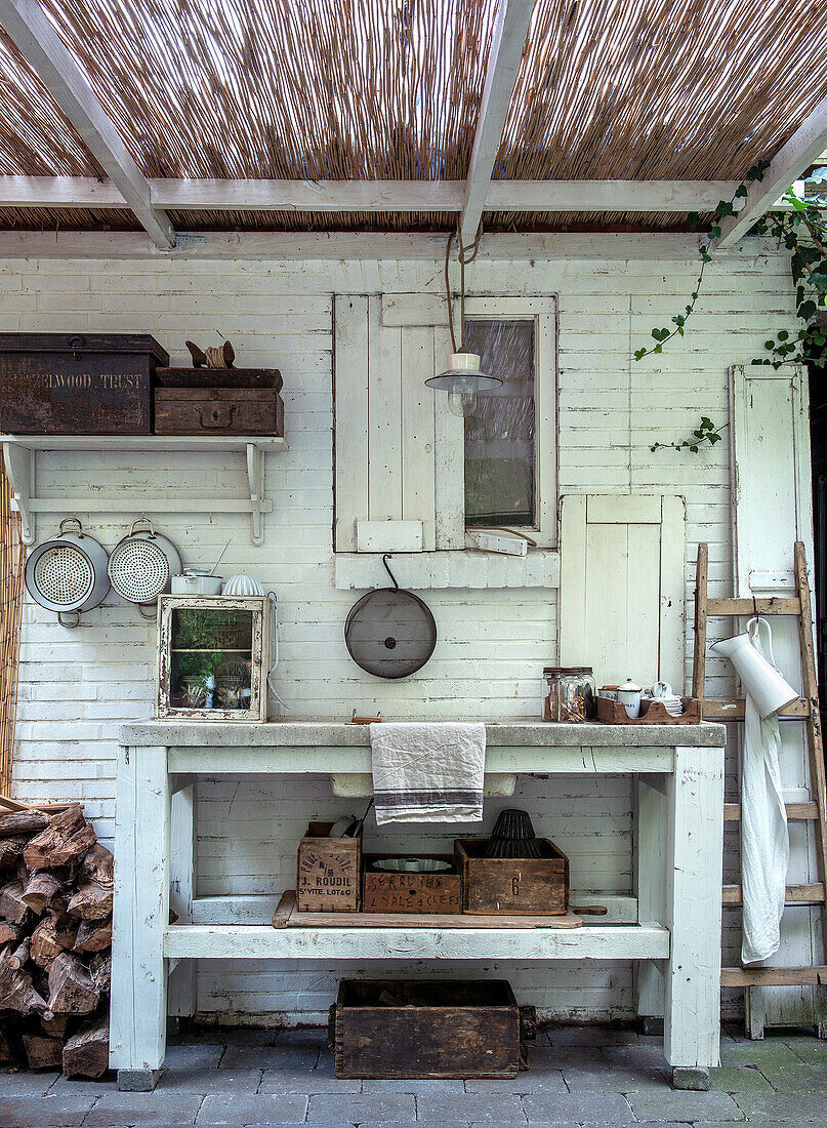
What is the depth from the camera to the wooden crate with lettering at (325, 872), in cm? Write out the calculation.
Edges: (327, 821), (327, 911)
Actual size across the view ≈ 33.4 cm
Apparent size = 911 − 821 = 90 px
Focal length ≈ 890 px
Depth = focal length × actual size ÷ apparent size = 890 × 33.4 ÷ 90 = 330.3 cm
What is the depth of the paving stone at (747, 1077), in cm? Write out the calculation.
Edges: (711, 1086), (772, 1086)
Actual size across the view ≈ 22.3 cm
Apparent size = 772 − 711 = 61 px
Depth = focal length × actual size ÷ apparent size = 890 × 22.3 ÷ 61 = 325.4 cm
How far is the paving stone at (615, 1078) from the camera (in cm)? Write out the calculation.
Edges: (568, 1083), (669, 1079)
Actual size across the view ≈ 37.0 cm
Apparent size = √((669 − 568)² + (1083 − 1079)²) = 101 px
Depth = focal length × actual size ÷ apparent size = 890 × 37.0 ÷ 101 = 326.0 cm
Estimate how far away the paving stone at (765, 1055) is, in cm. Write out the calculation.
Edges: (721, 1059), (800, 1059)
Actual size across the view ≈ 30.7 cm
Apparent size = 800 − 721 = 79 px
Depth = focal length × actual size ÷ apparent size = 890 × 30.7 ÷ 79 = 345.9 cm
